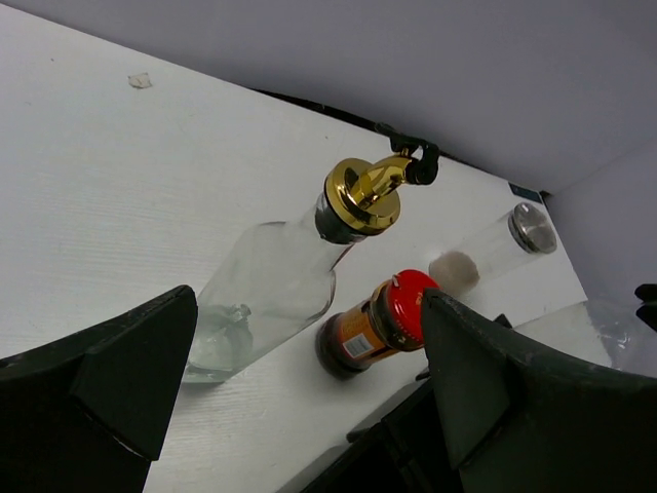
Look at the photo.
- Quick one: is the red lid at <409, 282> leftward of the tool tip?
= no
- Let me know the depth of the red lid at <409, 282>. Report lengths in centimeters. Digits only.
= 34.5
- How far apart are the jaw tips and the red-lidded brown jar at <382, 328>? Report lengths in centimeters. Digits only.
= 20.7
